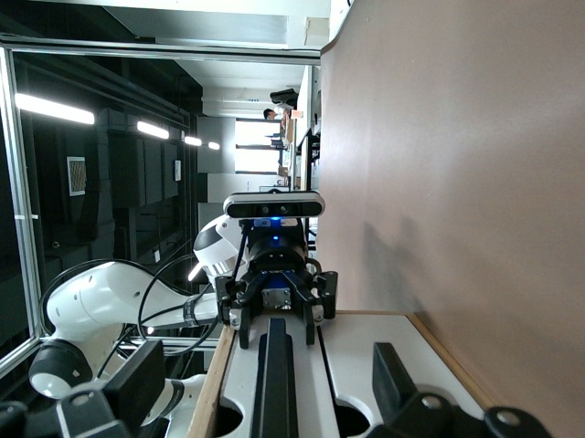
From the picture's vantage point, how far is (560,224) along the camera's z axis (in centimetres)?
19.4

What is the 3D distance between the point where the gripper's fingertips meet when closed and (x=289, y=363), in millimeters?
99

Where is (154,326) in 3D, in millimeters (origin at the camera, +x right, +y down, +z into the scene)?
(-254, 192, 636)

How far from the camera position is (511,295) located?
23.5cm

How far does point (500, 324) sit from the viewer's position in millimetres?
245

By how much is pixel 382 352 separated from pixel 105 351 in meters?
0.736

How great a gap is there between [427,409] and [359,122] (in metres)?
0.656

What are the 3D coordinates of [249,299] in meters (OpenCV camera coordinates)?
(-0.044, 0.076, 0.338)

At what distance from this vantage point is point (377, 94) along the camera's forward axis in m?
0.576

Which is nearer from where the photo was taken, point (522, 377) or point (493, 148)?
point (522, 377)

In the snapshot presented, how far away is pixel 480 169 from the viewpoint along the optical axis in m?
0.276

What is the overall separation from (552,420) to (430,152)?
250 millimetres

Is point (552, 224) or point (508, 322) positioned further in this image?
point (508, 322)

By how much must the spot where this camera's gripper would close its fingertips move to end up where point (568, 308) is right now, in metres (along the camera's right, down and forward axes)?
(0.158, -0.012, 0.025)

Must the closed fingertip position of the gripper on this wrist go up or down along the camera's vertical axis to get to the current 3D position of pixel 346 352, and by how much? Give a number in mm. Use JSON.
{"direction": "down", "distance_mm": 55}

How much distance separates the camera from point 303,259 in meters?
0.375

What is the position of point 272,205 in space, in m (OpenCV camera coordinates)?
(-0.024, -0.016, 0.383)

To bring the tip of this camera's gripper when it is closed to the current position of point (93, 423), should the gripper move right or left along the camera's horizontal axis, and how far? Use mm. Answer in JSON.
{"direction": "left", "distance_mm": 44}

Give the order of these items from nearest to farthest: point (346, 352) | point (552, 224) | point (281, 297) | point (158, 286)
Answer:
point (552, 224), point (346, 352), point (281, 297), point (158, 286)

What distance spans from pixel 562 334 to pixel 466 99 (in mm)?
198

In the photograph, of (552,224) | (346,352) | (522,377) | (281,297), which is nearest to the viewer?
(552,224)

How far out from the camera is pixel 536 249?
0.699 ft

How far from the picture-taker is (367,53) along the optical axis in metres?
0.649

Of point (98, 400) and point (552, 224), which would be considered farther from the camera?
point (552, 224)

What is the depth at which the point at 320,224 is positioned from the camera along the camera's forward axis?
52.68 inches

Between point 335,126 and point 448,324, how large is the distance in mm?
786

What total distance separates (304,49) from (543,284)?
1.322 metres
